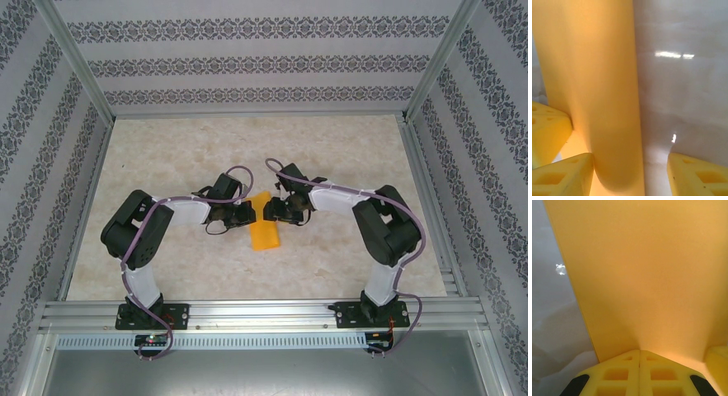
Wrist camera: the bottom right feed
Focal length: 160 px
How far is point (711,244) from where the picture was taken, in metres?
Around 0.103 metres.
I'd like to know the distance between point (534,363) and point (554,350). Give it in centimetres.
Around 0.9 centimetres.
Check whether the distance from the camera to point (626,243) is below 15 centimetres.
Yep.
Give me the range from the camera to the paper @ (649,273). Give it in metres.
Around 0.083 metres.
